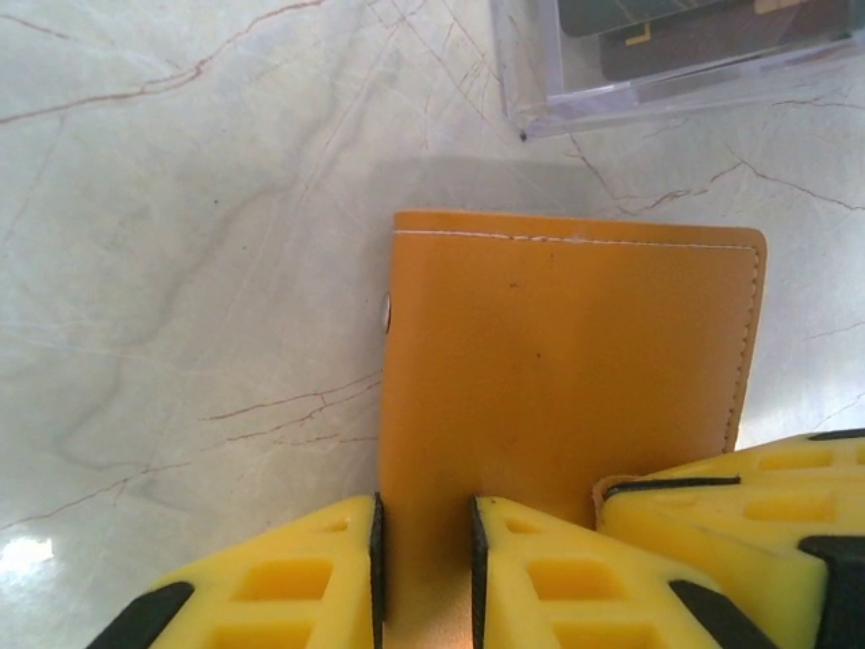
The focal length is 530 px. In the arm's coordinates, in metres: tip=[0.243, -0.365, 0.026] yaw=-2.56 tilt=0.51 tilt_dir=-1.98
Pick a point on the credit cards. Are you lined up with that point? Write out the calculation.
Credit cards: at (703, 41)
Going straight down, the gripper lands at: (429, 527)
Gap right in the picture ≈ 0.041 m
Gap up in the picture ≈ 0.080 m
Picture right, in the arm's axes = (cos(yaw), sin(yaw)) = (cos(-2.56), sin(-2.56)) = (-0.836, -0.549)
Picture up, in the arm's axes = (-sin(yaw), cos(yaw)) = (0.549, -0.836)
Move = gap right × picture right + gap up × picture up = 0.041 × (-0.836, -0.549) + 0.080 × (0.549, -0.836) = (0.010, -0.089) m
Goal = tip + move = (0.243, -0.365) + (0.010, -0.089) = (0.253, -0.454) m
Length of the move = √(0.010² + (-0.089)²) = 0.090 m
Lined up (within 0.02 m)? 0.090 ≥ 0.02, so no
